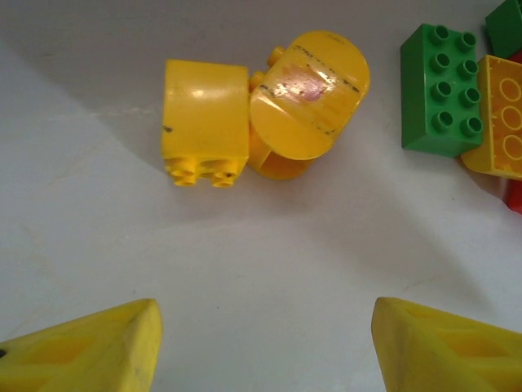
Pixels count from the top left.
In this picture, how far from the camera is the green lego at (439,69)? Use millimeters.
about 158 mm
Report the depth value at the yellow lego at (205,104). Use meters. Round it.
about 0.12 m
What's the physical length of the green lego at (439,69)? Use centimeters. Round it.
about 7 cm
